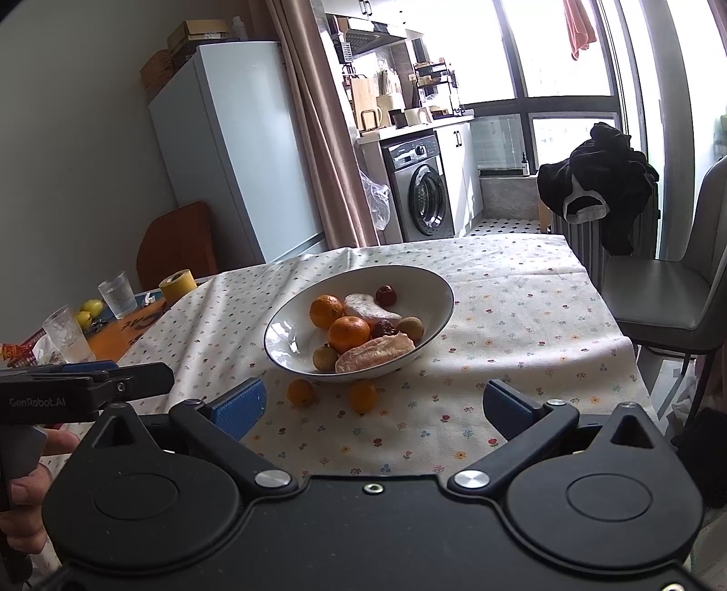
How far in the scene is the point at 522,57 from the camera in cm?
195.7

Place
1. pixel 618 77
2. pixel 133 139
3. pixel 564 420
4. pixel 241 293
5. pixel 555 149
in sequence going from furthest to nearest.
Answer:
pixel 555 149
pixel 618 77
pixel 133 139
pixel 241 293
pixel 564 420

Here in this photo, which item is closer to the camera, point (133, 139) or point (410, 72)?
point (133, 139)

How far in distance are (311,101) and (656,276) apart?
1407 millimetres

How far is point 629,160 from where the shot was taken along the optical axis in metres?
0.82

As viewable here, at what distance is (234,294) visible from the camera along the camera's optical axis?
1.946ft

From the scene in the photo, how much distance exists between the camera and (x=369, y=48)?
2.03 metres

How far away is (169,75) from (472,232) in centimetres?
226.5

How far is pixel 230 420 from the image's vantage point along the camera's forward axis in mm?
100

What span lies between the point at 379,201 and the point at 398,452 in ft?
4.96

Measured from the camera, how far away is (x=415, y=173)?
186.3 centimetres

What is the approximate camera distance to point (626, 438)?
66 millimetres

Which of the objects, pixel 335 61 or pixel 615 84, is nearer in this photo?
pixel 335 61

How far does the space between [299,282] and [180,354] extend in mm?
225

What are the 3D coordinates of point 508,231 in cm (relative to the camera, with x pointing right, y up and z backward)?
(105.6, 53.0, -245.4)

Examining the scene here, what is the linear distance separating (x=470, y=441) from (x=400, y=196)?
167.9 cm

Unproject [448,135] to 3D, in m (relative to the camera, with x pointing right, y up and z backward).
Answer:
(0.537, 1.167, -2.174)

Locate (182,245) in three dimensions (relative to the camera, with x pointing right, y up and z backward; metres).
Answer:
(-0.744, 0.214, -1.169)

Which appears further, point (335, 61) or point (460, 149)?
point (460, 149)

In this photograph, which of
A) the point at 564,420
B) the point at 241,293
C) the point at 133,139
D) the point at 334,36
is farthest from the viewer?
the point at 334,36

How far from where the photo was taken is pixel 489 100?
234.5 centimetres

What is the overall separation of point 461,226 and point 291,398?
7.796 feet

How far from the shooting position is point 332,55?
1.19m
